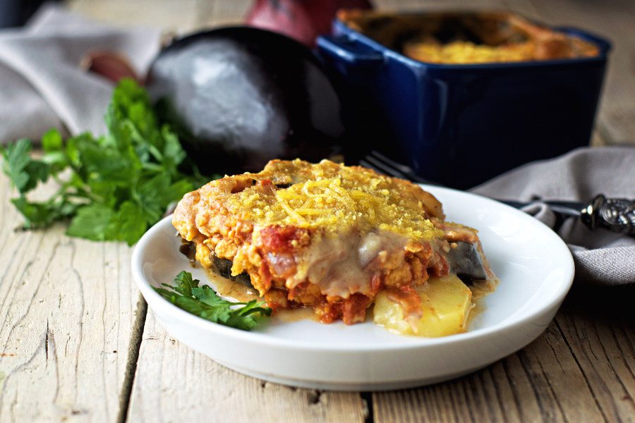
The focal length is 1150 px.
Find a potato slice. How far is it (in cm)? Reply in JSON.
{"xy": [434, 307], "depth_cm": 49.9}
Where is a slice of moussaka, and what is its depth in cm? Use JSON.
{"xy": [327, 238], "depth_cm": 50.0}
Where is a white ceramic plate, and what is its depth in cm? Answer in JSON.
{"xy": [375, 345], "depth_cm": 46.0}
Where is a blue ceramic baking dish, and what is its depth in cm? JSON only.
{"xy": [463, 106], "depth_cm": 69.7}
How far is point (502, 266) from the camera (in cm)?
56.1
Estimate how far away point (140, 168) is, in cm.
69.0
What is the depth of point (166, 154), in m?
0.706
